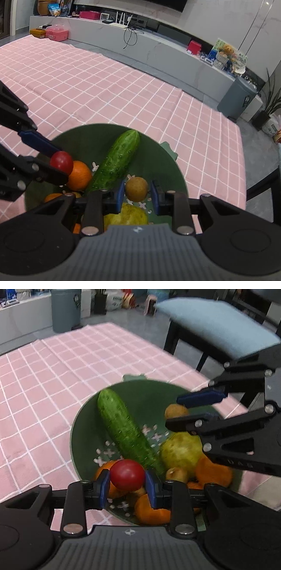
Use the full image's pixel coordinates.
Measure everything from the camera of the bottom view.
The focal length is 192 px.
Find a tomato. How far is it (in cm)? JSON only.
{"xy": [127, 475], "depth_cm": 15.5}
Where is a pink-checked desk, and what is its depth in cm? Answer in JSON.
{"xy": [1, 400], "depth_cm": 30.2}
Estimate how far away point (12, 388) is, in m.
0.327
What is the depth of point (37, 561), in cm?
3.8
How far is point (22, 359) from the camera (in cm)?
39.3
